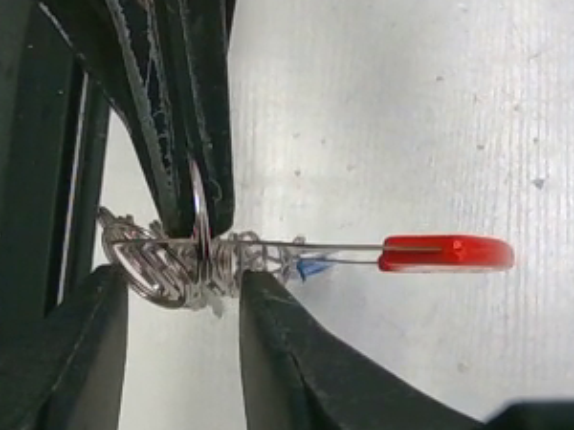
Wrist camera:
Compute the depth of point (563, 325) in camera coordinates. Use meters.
Around 0.364m.

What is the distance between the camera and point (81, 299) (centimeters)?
Its depth is about 12.3cm.

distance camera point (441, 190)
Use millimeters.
Estimated at 379mm.

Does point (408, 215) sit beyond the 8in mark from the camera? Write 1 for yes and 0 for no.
1

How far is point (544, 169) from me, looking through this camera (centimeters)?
37.2cm, roughly.

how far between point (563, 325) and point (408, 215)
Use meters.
Approximately 0.086m.

